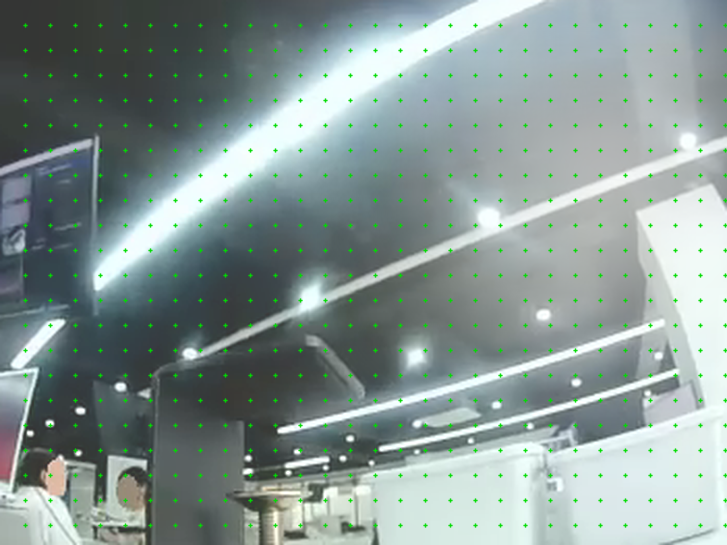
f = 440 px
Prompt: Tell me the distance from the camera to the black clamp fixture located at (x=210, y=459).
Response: 0.11 m

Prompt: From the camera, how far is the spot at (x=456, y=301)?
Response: 4.16 m

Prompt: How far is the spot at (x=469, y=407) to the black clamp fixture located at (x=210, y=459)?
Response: 5.87 m

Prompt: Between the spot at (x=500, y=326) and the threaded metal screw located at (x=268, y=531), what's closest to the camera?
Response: the threaded metal screw located at (x=268, y=531)

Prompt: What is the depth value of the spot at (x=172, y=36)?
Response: 1.92 m

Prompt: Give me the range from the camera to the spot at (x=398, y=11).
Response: 1.99 m

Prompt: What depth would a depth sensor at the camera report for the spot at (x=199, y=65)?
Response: 2.12 m

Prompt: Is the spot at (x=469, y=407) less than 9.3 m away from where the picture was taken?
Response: yes

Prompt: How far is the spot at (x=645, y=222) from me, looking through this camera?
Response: 2.75 m

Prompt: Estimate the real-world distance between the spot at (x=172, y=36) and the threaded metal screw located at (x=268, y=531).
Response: 2.45 m

